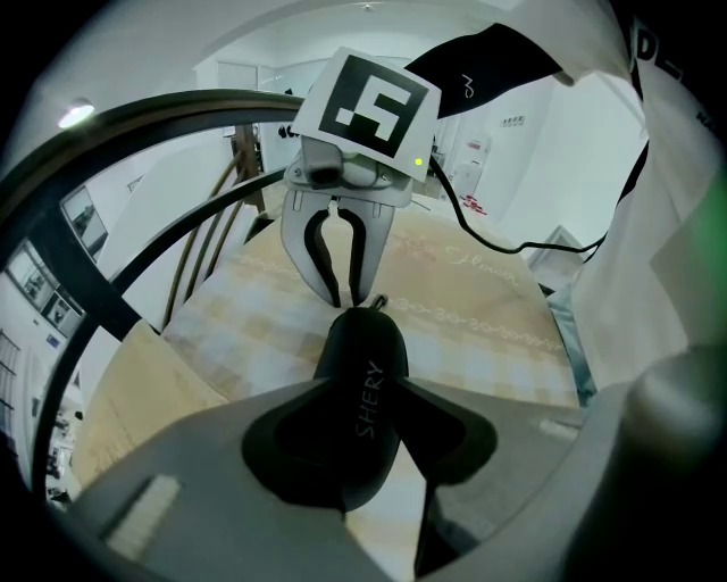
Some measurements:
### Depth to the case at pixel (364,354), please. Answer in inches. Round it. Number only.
4

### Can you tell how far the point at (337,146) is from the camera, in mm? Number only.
84

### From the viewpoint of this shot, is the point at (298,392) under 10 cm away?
yes

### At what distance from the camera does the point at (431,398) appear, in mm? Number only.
72

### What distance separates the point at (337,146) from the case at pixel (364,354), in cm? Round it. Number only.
13

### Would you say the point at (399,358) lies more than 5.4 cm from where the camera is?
yes

